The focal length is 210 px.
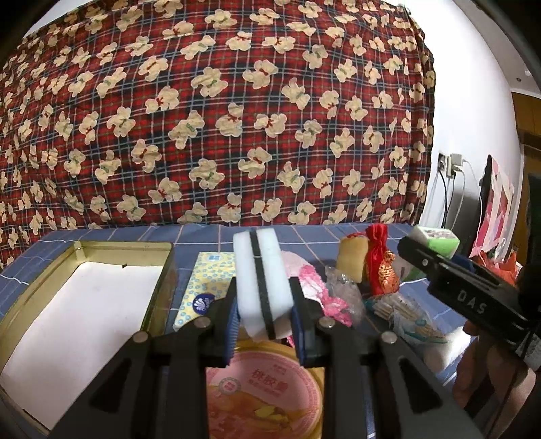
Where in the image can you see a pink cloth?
[311,284]

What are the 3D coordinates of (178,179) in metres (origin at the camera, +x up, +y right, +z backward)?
(0.112, -0.188, -0.412)

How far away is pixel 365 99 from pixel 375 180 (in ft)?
0.79

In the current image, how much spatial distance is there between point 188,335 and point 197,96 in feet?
1.42

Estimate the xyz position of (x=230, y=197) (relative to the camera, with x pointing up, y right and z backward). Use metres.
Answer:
(0.078, -0.078, -0.465)

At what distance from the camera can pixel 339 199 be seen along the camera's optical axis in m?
0.54

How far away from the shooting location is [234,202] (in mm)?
476

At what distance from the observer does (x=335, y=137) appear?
1.541 feet

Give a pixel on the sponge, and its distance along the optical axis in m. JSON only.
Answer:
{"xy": [262, 280], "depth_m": 0.102}

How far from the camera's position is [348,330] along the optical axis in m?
0.07

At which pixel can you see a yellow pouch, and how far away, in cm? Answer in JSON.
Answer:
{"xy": [353, 258], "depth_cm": 27.0}

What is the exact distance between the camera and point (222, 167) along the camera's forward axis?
42.8 centimetres

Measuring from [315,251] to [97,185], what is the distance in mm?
513

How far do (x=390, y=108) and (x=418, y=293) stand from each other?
0.50 m

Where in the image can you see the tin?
(159, 270)

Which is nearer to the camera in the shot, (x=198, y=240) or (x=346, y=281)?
(x=346, y=281)

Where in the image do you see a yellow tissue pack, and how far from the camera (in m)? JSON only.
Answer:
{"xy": [206, 287], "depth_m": 0.189}

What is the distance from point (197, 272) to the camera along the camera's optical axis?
21.2 centimetres

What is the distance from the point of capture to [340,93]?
1.352 feet

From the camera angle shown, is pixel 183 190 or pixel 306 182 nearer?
pixel 183 190

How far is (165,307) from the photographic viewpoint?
202 millimetres

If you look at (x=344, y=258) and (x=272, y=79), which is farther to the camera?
(x=272, y=79)

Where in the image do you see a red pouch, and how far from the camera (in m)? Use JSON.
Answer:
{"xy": [380, 263], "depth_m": 0.249}
